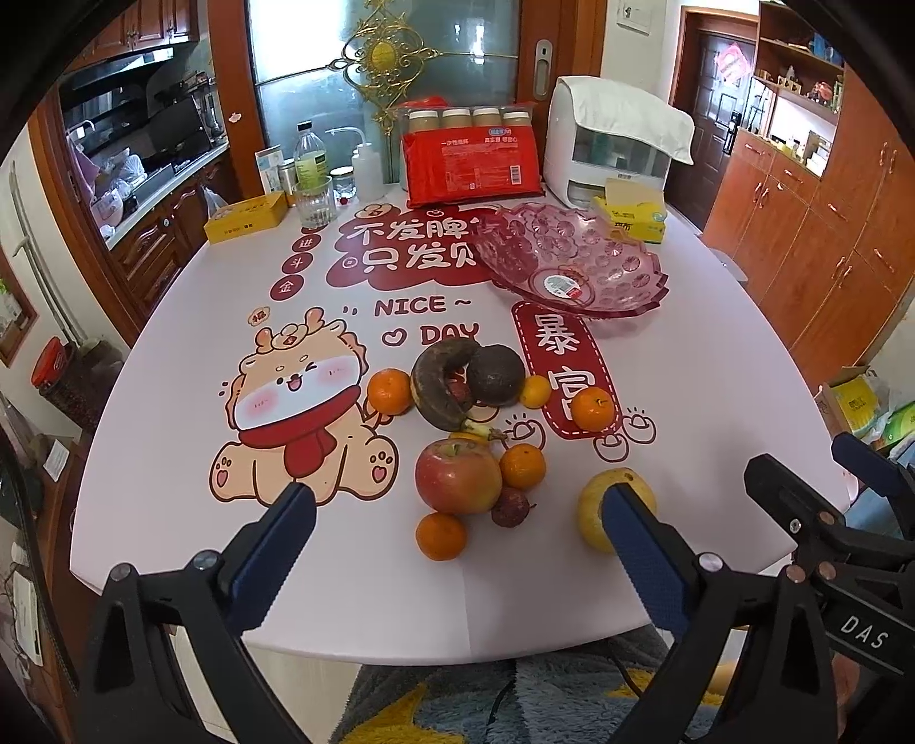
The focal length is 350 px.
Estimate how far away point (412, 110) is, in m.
0.504
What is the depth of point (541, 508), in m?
0.294
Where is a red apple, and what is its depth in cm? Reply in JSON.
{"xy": [458, 475], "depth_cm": 24.7}
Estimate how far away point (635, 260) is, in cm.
44.9
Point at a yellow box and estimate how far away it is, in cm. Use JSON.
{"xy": [246, 218], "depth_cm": 58.5}
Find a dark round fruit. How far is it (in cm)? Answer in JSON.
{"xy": [496, 375], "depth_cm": 31.8}
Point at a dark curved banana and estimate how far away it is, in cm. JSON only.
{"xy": [441, 384], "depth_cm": 32.0}
